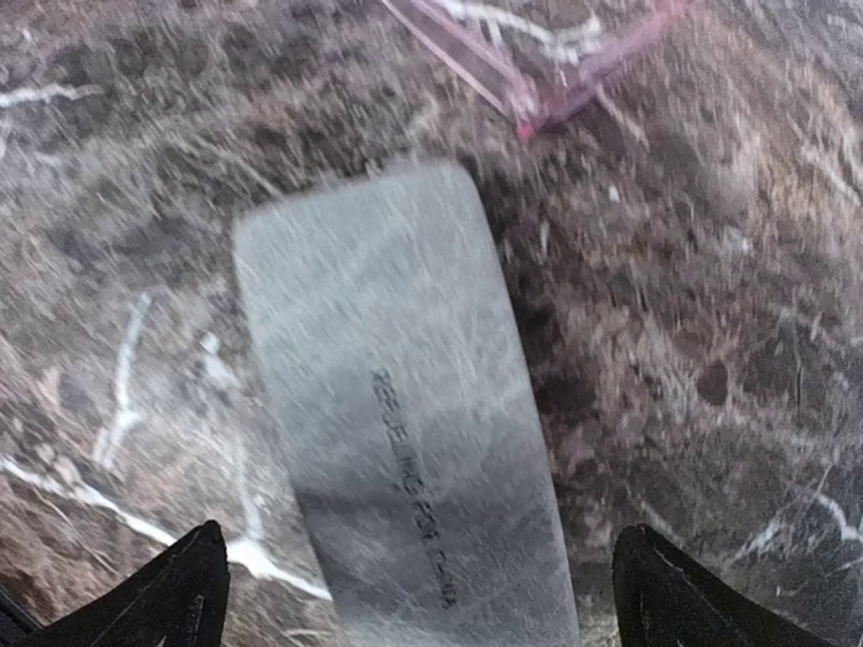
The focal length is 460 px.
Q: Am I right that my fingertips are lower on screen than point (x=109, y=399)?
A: Yes.
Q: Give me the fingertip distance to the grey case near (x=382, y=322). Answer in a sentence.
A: The grey case near (x=382, y=322) is located 5.6 cm from the end effector's fingertips.
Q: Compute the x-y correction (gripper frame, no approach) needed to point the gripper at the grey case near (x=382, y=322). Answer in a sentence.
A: The alignment correction needed for the grey case near (x=382, y=322) in the gripper's frame is 0.9 cm left and 4.0 cm up.
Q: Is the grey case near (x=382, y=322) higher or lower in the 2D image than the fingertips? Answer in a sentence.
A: In the 2D image, the grey case near (x=382, y=322) appears higher than the fingertips.
